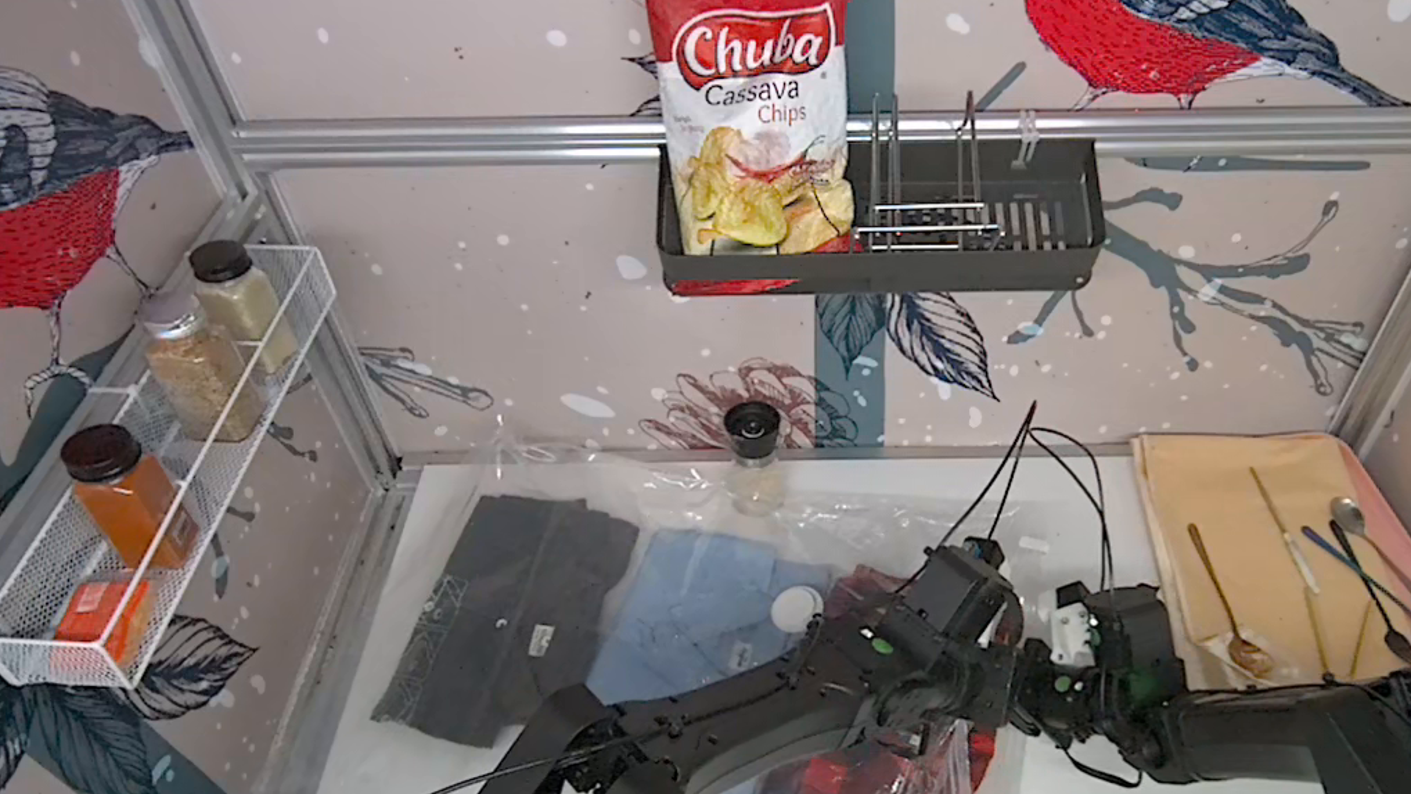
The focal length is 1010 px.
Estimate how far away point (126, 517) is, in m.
0.689
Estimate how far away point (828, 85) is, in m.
0.839
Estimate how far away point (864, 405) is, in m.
1.254
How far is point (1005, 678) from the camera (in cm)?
80.5
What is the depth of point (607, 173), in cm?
102.6
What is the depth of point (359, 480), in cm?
125.7
